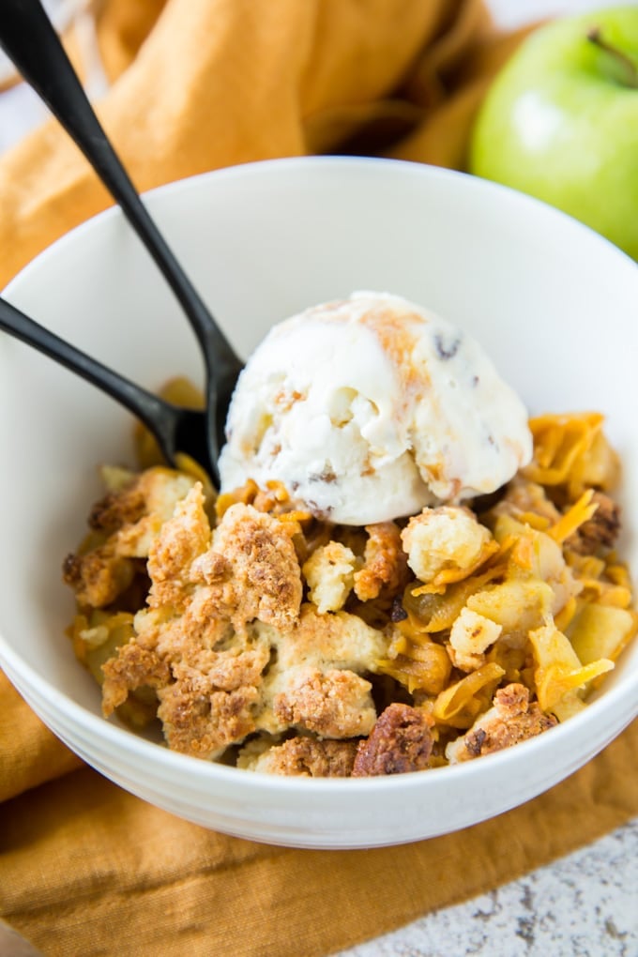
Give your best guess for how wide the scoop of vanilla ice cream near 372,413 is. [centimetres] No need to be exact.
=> 6 centimetres
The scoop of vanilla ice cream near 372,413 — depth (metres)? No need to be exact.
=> 0.29 metres
